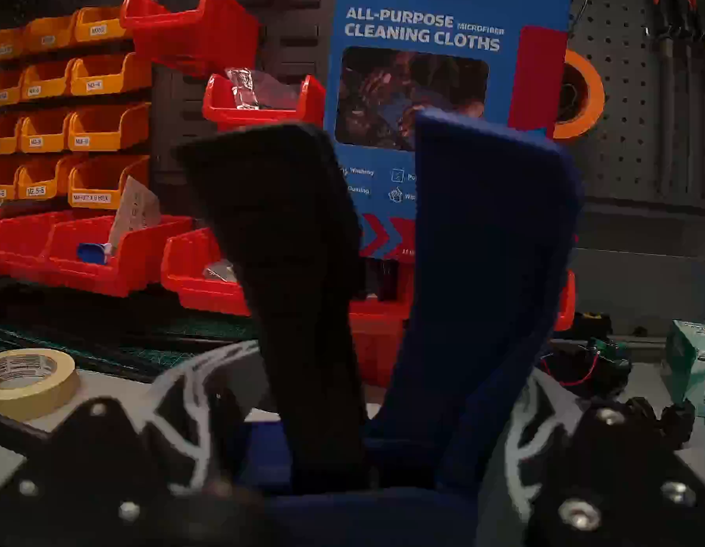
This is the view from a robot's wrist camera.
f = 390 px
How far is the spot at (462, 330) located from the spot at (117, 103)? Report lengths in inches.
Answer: roughly 24.9 inches
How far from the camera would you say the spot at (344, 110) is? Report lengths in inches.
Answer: roughly 11.2 inches
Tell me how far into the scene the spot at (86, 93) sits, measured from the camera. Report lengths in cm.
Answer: roughly 44.8 centimeters
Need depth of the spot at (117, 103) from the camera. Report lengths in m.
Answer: roughly 0.512 meters
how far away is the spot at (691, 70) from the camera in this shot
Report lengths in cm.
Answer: roughly 39.0 centimeters
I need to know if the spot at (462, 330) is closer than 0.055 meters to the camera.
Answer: no
